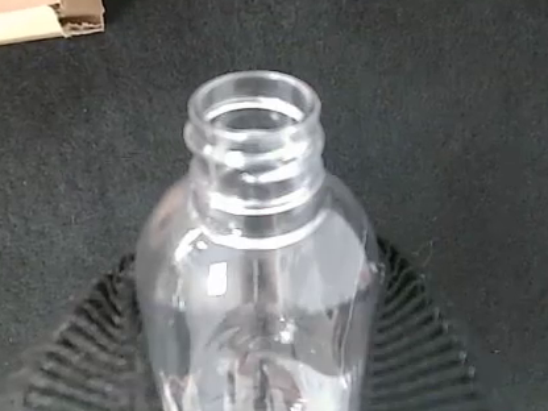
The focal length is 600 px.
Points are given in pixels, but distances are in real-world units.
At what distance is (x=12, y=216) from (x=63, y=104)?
0.149 ft

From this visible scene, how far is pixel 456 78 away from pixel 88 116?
128mm

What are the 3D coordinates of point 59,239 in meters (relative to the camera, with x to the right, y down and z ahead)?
(-0.077, 0.012, 0.219)

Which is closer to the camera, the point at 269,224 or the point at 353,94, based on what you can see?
the point at 269,224

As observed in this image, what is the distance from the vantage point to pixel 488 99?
209mm

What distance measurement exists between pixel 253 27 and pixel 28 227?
10.7 centimetres

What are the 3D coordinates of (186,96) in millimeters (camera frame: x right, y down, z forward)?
(-30, -37, 204)

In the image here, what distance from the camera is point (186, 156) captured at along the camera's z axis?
0.21 m

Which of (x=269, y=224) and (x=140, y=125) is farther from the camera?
(x=140, y=125)

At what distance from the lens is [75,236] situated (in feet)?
0.72

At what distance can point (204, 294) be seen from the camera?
0.12m

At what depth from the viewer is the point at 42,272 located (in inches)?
8.76

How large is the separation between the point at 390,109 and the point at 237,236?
0.11 meters

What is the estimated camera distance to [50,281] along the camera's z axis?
224 mm

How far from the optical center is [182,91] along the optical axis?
0.667 ft

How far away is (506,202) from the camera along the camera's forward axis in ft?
0.73

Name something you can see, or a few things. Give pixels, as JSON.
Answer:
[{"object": "uncapped bottle", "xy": [257, 140]}]
